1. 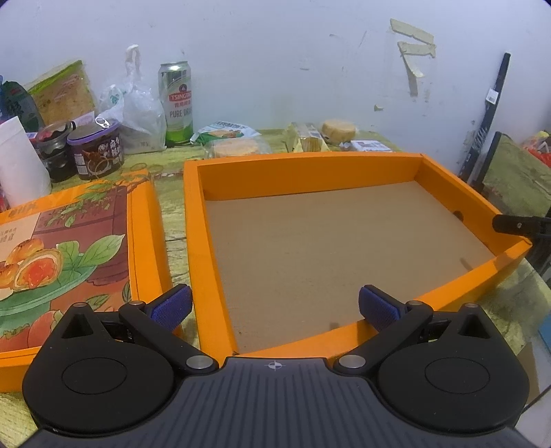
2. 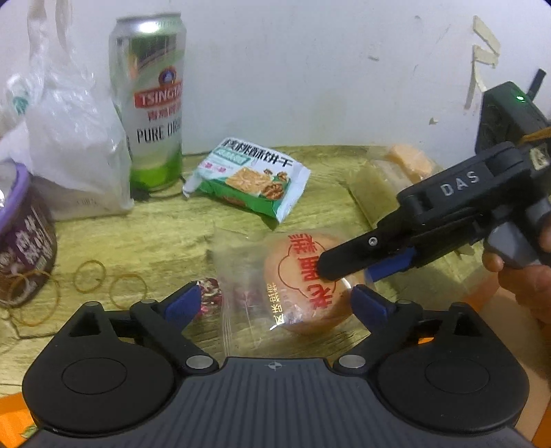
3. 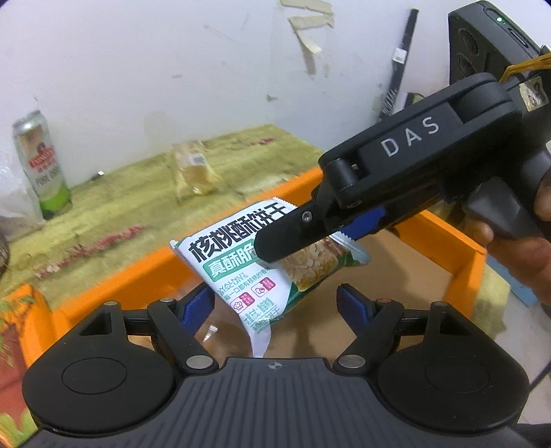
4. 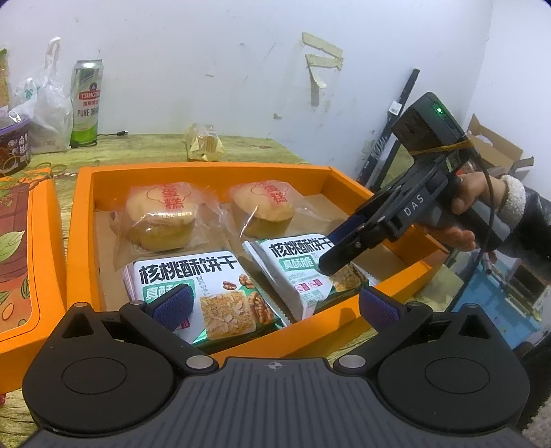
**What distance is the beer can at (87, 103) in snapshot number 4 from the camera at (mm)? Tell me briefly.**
Estimated at 331 mm.

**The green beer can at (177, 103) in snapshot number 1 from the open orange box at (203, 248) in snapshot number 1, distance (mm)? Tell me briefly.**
364 mm

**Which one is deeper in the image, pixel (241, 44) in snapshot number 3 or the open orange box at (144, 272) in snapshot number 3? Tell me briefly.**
Pixel (241, 44) in snapshot number 3, it's more distant.

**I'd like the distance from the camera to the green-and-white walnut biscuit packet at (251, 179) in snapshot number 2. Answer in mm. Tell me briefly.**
It's 223 mm away.

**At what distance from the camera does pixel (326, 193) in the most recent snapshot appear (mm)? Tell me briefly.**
Estimated at 440 mm.

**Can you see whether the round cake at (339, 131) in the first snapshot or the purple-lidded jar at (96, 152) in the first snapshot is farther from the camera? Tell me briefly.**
The round cake lies farther out.

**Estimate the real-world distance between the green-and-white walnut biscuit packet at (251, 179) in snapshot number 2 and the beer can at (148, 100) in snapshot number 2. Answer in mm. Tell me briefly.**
It comes to 111 mm.

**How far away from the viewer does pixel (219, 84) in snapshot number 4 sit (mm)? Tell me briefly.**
About 522 mm.

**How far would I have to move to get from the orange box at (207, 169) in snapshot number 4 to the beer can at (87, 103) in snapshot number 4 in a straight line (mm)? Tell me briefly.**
It's about 297 mm.

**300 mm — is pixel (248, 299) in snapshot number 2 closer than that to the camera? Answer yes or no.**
yes

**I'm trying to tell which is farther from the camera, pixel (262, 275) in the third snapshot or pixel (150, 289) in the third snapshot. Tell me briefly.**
The more distant is pixel (150, 289) in the third snapshot.

